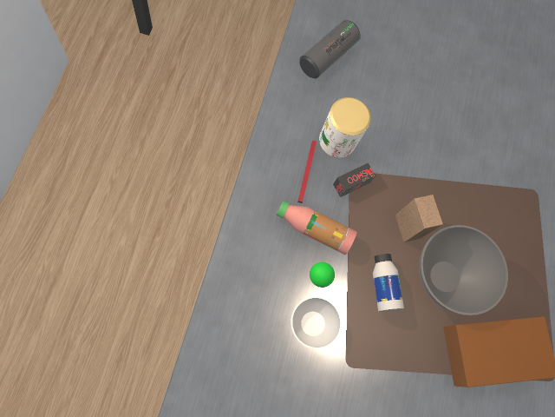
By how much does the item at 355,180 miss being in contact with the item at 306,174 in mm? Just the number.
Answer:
49
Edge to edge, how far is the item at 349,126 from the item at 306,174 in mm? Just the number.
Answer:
6
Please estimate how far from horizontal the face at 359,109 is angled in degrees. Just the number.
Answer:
0
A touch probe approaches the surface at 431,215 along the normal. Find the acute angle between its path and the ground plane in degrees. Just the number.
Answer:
90
